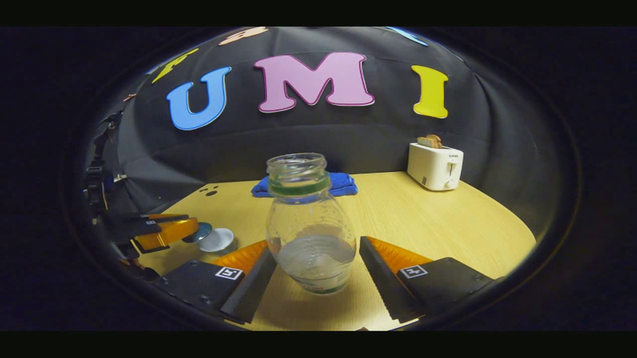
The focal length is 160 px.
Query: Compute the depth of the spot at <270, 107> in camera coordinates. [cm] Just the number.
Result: 48.7
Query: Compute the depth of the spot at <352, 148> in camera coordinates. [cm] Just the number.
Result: 58.4
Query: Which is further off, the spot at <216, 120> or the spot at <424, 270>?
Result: spot at <216, 120>
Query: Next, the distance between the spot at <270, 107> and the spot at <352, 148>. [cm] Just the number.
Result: 34.5
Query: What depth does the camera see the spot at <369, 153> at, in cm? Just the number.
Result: 59.4
